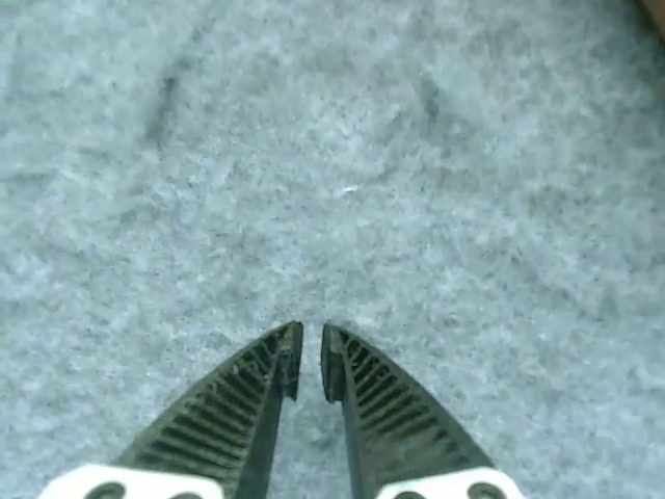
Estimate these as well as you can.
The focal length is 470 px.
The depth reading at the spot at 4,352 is 146 millimetres.
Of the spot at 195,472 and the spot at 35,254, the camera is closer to the spot at 195,472.
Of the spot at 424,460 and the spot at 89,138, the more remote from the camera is the spot at 89,138.
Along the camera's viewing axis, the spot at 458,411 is 130 millimetres out.
